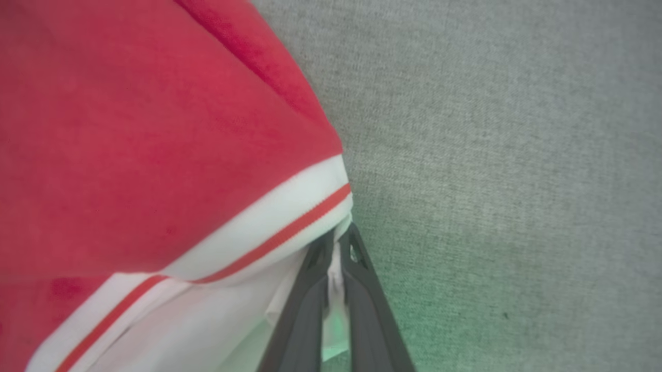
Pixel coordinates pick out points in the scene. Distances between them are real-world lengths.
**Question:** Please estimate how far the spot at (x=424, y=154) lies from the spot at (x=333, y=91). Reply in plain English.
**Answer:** Just about 50 millimetres.

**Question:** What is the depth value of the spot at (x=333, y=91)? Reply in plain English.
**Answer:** 117 millimetres or so.

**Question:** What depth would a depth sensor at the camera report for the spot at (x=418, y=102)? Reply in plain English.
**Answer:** Roughly 119 millimetres from the viewpoint.

